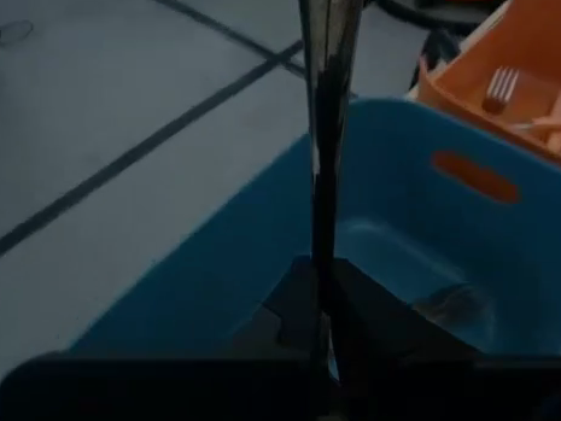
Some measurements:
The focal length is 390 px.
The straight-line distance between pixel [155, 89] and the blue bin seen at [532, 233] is 174 cm.
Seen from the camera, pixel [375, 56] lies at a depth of 188 cm.
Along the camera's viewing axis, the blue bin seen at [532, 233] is 25 cm out.
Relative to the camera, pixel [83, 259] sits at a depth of 125 cm.
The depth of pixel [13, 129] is 161 cm.
